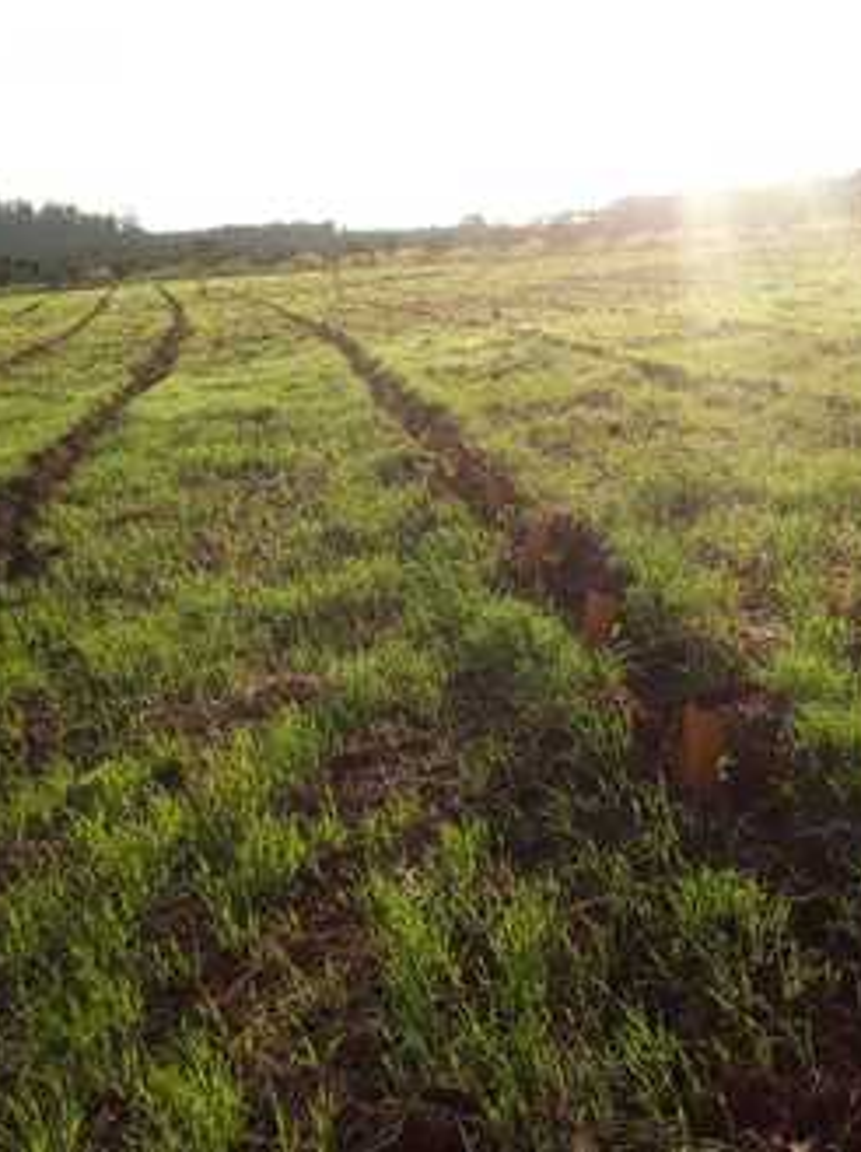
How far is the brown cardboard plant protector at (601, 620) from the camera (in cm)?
454.3
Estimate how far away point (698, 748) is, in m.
3.27
